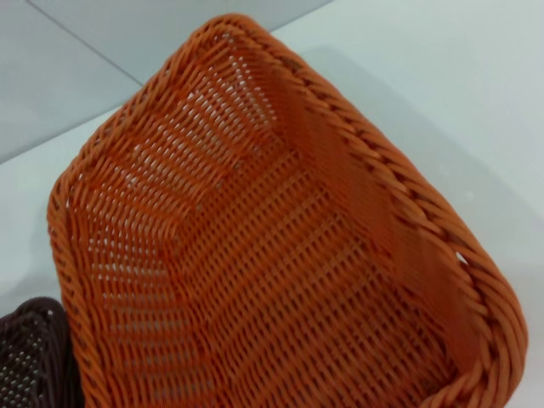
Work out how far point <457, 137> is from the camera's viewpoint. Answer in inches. 12.1 inches
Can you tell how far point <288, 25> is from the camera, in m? 0.433 meters
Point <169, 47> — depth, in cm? 44.1 centimeters
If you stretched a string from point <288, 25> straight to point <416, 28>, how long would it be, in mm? 118 millimeters
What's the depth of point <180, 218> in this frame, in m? 0.409 meters
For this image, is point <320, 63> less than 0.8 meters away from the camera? yep
